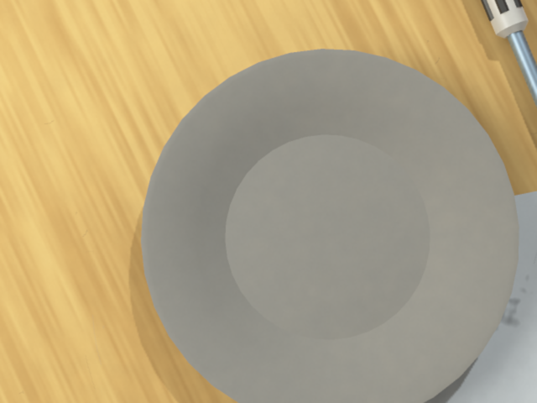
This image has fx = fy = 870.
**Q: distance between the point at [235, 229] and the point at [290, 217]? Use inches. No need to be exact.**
Just about 1 inch.

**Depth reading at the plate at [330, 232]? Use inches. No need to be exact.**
The depth is 16 inches.

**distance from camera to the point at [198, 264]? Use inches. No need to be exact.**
It's about 16 inches away.

